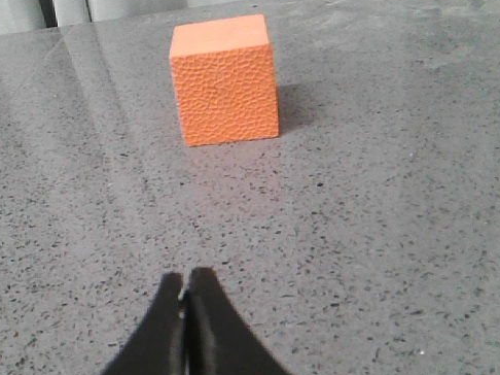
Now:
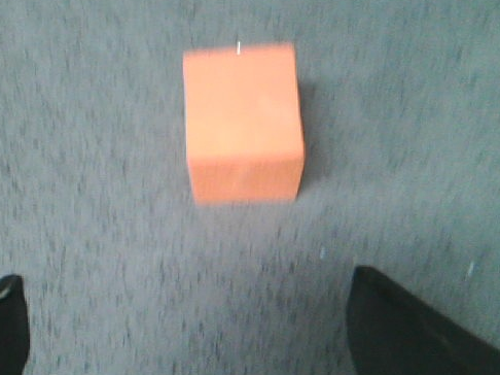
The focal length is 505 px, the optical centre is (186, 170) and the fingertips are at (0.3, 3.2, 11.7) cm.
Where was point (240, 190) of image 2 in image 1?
[223, 118]
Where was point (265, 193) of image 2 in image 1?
[248, 125]
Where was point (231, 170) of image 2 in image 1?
[210, 64]
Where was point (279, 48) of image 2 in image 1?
[252, 15]
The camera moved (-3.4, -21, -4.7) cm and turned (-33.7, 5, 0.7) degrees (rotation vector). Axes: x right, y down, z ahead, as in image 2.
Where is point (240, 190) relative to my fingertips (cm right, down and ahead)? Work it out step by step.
Same point in image 1: (223, 118)
Lens distortion: small
With the camera's turn undone = (223, 118) rotated by (33.7, -5, -0.7) degrees = (179, -247)
Parallax in y = -247 - 190 = -437 px
Pixels from centre = -247 - 170 = -417 px
Depth = (focal length * move down - pixels from centre * move ahead) / parallax = (505 * (-21) - (-417) * (-4.7)) / (-437) = (-10605 - 1959.9) / (-437) = -12564.9 / (-437) = 28.8 cm
Right of the camera = (x - centre x) * depth / focal length = (240 - 186) * 28.8 / 505 = 3.1 cm
Down from the camera = (y - centre y) * depth / focal length = (190 - 170) * 28.8 / 505 = 1.1 cm
From the fingertips = (right, down, depth) - fingertips = (3.1, 1.1, 28.8) - (0.3, 3.2, 11.7) = (2.8, -2.1, 17.1) cm
If I closed now, would that point be between the fingertips? no
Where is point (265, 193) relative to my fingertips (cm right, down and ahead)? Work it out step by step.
Same point in image 1: (248, 125)
Lens distortion: small
With the camera's turn undone = (248, 125) rotated by (33.7, -5, -0.7) degrees = (210, -235)
Parallax in y = -235 - 193 = -428 px
Pixels from centre = -235 - 170 = -405 px
Depth = (focal length * move down - pixels from centre * move ahead) / parallax = (505 * (-21) - (-405) * (-4.7)) / (-428) = (-10605 - 1903.5) / (-428) = -12508.5 / (-428) = 29.2 cm
Right of the camera = (x - centre x) * depth / focal length = (265 - 186) * 29.2 / 505 = 4.6 cm
Down from the camera = (y - centre y) * depth / focal length = (193 - 170) * 29.2 / 505 = 1.3 cm
From the fingertips = (right, down, depth) - fingertips = (4.6, 1.3, 29.2) - (0.3, 3.2, 11.7) = (4.3, -1.9, 17.5) cm
If I closed now, would that point be between the fingertips? no
